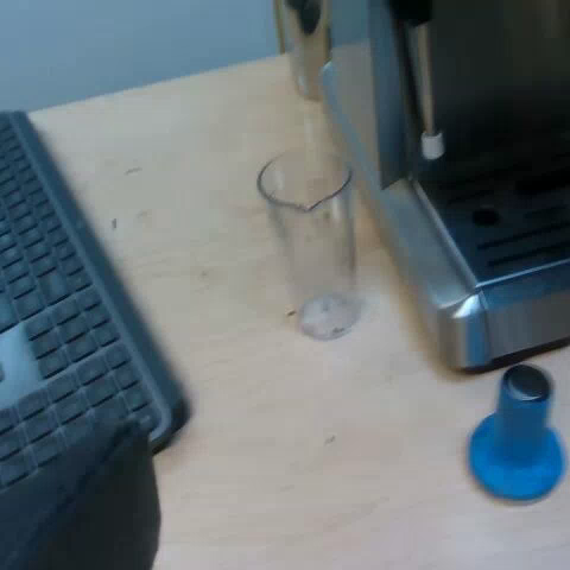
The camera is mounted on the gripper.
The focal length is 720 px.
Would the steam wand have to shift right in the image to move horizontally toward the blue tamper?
yes
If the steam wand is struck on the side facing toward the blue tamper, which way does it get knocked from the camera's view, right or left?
left
